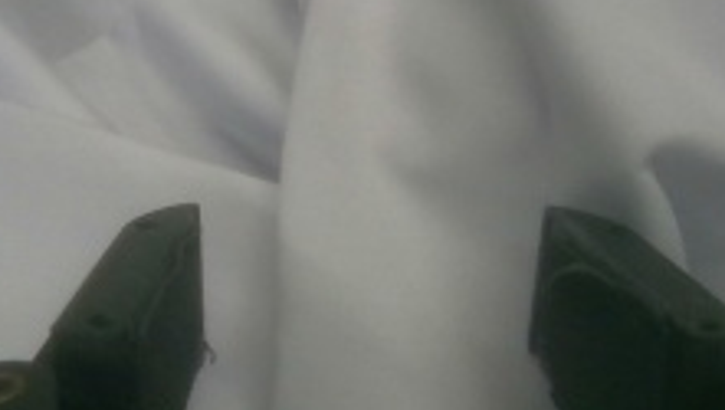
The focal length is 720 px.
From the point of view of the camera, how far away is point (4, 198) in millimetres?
140

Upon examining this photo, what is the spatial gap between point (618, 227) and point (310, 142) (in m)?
0.043

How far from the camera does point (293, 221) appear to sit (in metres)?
0.102

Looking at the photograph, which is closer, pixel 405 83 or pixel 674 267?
pixel 674 267

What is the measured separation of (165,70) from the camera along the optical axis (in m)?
0.168

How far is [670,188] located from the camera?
0.091 meters

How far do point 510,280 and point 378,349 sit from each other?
0.069 feet

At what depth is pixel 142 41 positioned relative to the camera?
17.0 cm

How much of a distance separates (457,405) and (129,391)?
0.157 feet

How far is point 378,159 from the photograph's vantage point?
4.05 inches

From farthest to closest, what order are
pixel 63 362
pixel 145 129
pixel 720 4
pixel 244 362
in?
pixel 145 129, pixel 244 362, pixel 720 4, pixel 63 362

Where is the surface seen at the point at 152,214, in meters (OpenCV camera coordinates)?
(-0.029, 0.001, 0.097)

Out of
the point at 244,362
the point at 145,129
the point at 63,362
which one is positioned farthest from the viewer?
the point at 145,129

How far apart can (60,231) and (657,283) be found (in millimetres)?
109

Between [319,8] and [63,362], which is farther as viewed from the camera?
[319,8]

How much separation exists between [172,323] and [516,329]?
4.8 centimetres

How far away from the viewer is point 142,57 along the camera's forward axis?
0.557ft

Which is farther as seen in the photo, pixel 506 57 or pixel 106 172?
pixel 106 172

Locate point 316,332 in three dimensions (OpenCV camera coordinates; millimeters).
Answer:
(-7, 18, 99)

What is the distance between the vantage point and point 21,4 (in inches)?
7.03

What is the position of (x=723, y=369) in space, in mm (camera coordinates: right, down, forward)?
(34, 16, 71)

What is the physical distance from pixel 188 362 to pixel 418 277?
0.033m

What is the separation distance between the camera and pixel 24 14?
0.583 feet
